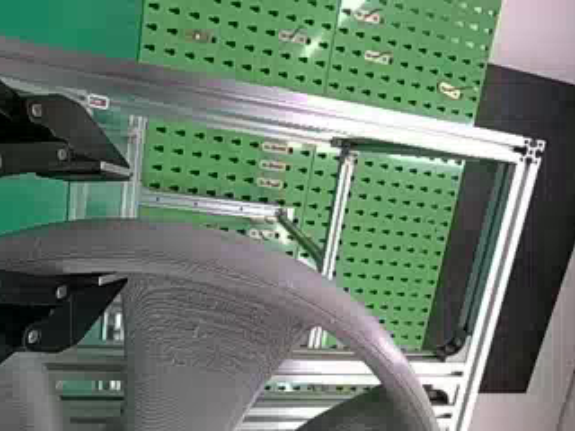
measured depth of point (572,347) (m): 1.64
nearer the camera, point (344,126) or point (44,205): point (344,126)
viewer distance to point (394,218) (m): 1.23
camera-to-point (229,33) distance (m): 1.03
point (405,227) distance from lens (m): 1.24
straight-line distance point (229,33) to point (344,126) (m): 0.91
point (394,218) ↔ point (572,76) distance (m): 0.86
